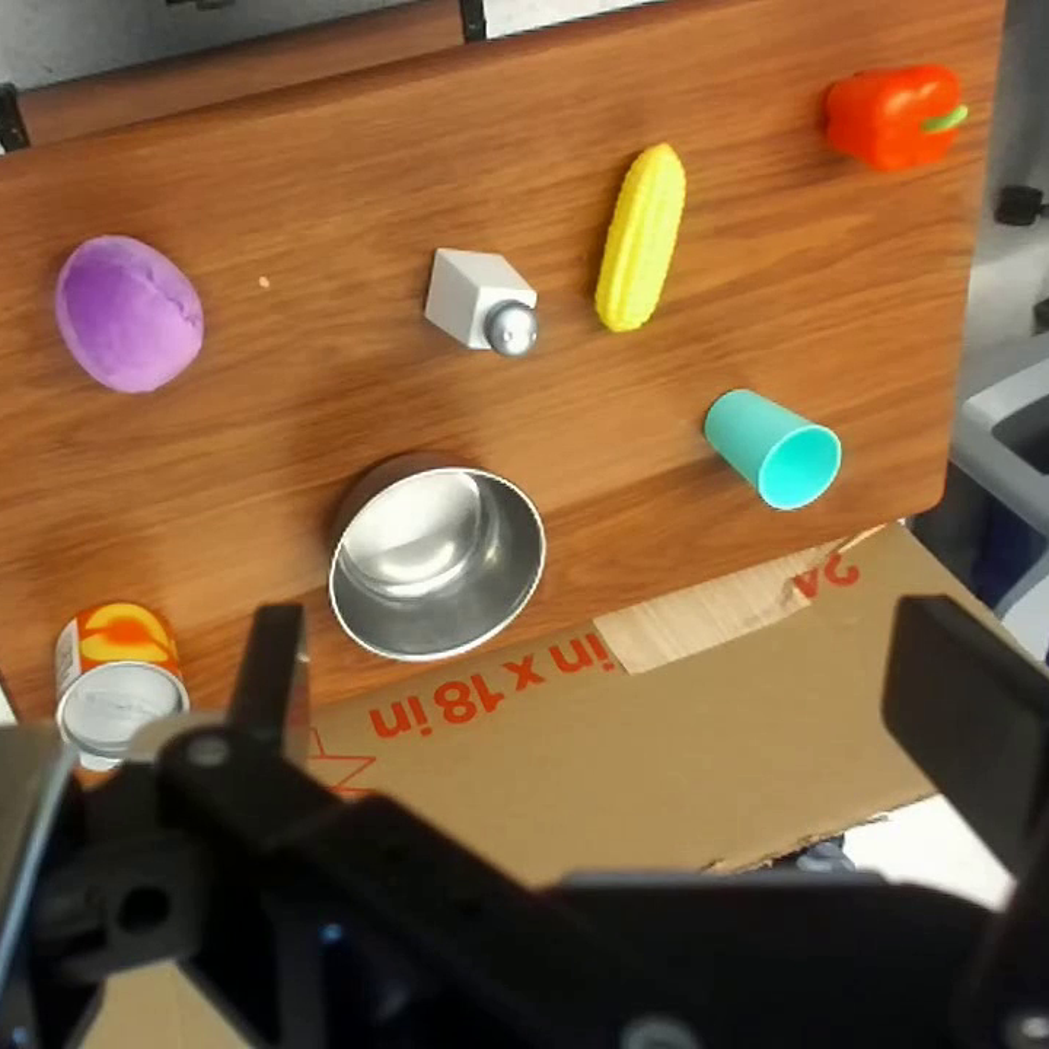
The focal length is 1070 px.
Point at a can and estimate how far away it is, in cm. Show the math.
Position in the image: (115, 650)
Edge pixels: (96, 605), (130, 740)
Size in pixels = sqrt((130 - 96)**2 + (740 - 605)**2) = 139 px
Physical size ~ 7.3 cm
Depth = focal length * physical size / size in pixels = 1070 * 7.3 / 139 = 56.2 cm
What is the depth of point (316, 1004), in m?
0.098
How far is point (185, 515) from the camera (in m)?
0.556
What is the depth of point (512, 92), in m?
0.485
